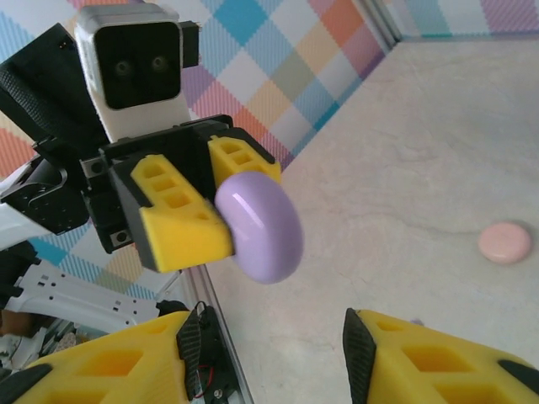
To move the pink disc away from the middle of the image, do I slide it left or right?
right

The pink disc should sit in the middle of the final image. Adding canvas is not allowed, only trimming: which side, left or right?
left

